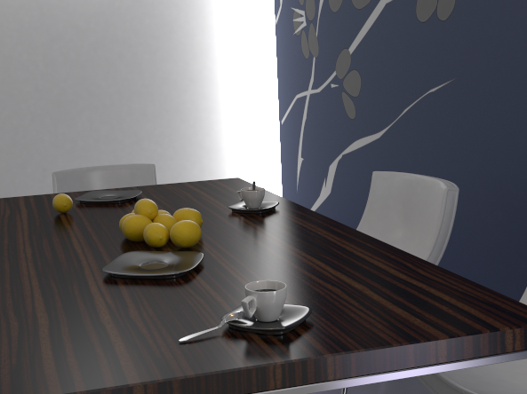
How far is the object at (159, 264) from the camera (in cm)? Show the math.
Edge pixels: (107, 264), (198, 264)
Real size ≈ 22.8 cm
Size in the image = 198 - 107 = 91 px
Focal length ≈ 790 px
Depth = focal length × real size / size in the image = 790 × 22.8 / 91 = 197.9 cm
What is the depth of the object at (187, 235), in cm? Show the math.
Edge pixels: (169, 233), (201, 233)
Real size ≈ 8.8 cm
Size in the image = 201 - 169 = 32 px
Depth = focal length × real size / size in the image = 790 × 8.8 / 32 = 217.3 cm
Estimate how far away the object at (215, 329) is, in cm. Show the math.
Edge pixels: (180, 343), (242, 310)
Real size ≈ 13.2 cm
Size in the image = √((242 - 180)² + (343 - 310)²) = 70 px
Depth = focal length × real size / size in the image = 790 × 13.2 / 70 = 149.0 cm
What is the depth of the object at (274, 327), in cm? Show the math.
Edge pixels: (235, 329), (308, 307)
Real size ≈ 14.6 cm
Size in the image = √((308 - 235)² + (329 - 307)²) = 76 px
Depth = focal length × real size / size in the image = 790 × 14.6 / 76 = 151.8 cm
